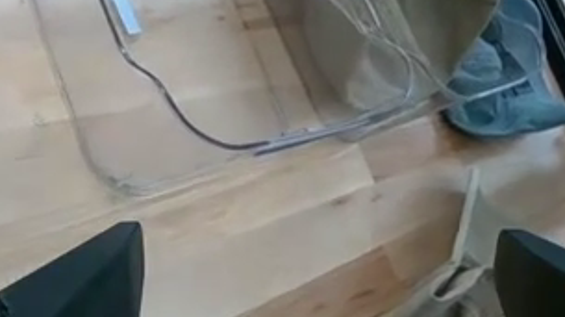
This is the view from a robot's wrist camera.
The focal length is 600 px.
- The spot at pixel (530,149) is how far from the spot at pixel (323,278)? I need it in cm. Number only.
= 34.0
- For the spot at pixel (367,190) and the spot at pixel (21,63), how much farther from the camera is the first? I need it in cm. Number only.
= 13.0
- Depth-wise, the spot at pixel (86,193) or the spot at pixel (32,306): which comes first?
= spot at pixel (32,306)
